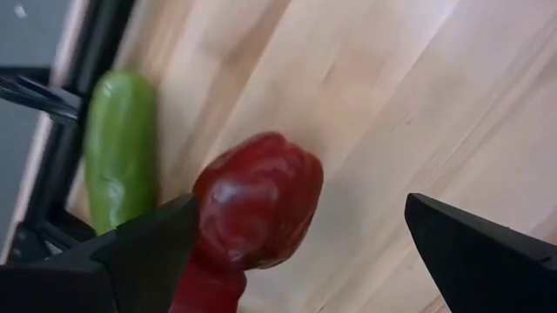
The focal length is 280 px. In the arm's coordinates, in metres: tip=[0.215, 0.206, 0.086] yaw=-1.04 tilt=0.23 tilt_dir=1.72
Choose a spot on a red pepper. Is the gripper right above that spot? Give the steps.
Red pepper: pixel (258, 186)
Spot straight below the gripper: (318, 168)
Error right in the picture: about -0.027 m
Error up in the picture: about -0.003 m
Picture right, in the arm's axes = (cos(yaw), sin(yaw)) = (cos(-1.04), sin(-1.04)) = (0.506, -0.862)
Picture up, in the arm's axes = (-sin(yaw), cos(yaw)) = (0.862, 0.506)
Move = error right * picture right + error up * picture up = -0.027 * (0.506, -0.862) + (-0.003) * (0.862, 0.506) = (-0.016, 0.022) m
Target = tip + move = (0.215, 0.206) + (-0.016, 0.022) = (0.199, 0.228) m
Distance to move = sqrt((-0.016)^2 + 0.022^2) = 0.027 m
Lined up (within 0.02 m)? 0.027 >= 0.02, so no
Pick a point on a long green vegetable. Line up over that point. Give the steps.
Long green vegetable: pixel (120, 135)
Spot straight below the gripper: (318, 168)
Error right in the picture: about -0.132 m
Error up in the picture: about 0.014 m
Picture right, in the arm's axes = (cos(yaw), sin(yaw)) = (cos(-1.04), sin(-1.04)) = (0.506, -0.862)
Picture up, in the arm's axes = (-sin(yaw), cos(yaw)) = (0.862, 0.506)
Move = error right * picture right + error up * picture up = -0.132 * (0.506, -0.862) + 0.014 * (0.862, 0.506) = (-0.055, 0.121) m
Target = tip + move = (0.215, 0.206) + (-0.055, 0.121) = (0.160, 0.327) m
Distance to move = sqrt((-0.055)^2 + 0.121^2) = 0.133 m
Lined up before moving (within 0.02 m)? 0.133 >= 0.02, so no
